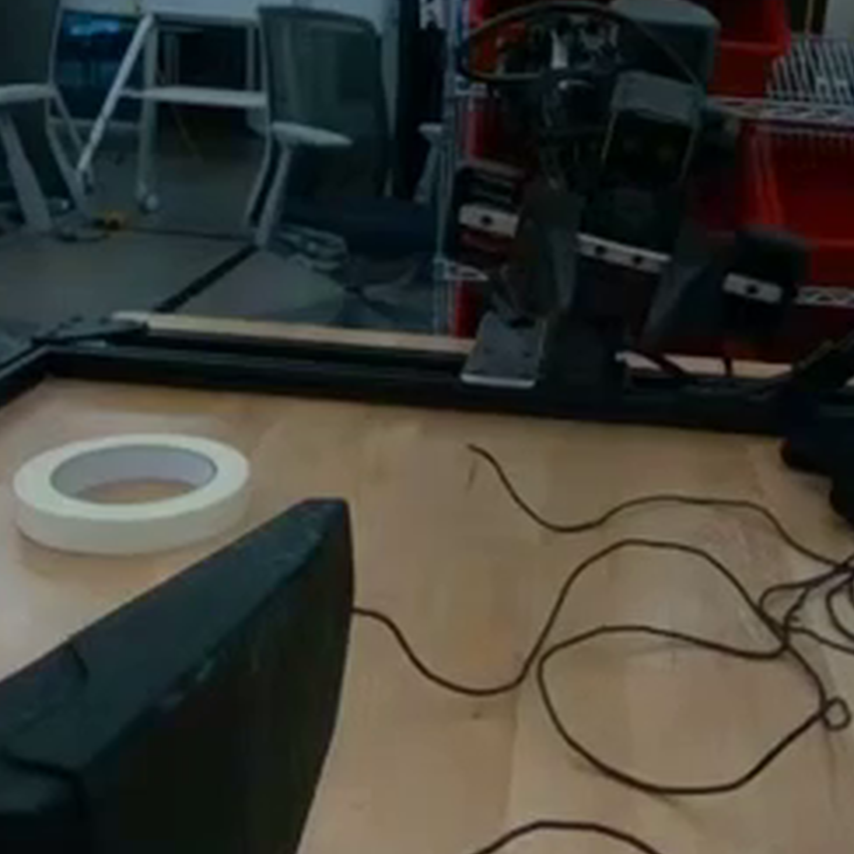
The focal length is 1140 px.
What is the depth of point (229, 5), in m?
4.478
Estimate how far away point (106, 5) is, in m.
4.478
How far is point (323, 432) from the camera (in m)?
0.705
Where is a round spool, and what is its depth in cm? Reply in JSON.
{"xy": [89, 526], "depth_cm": 52.3}
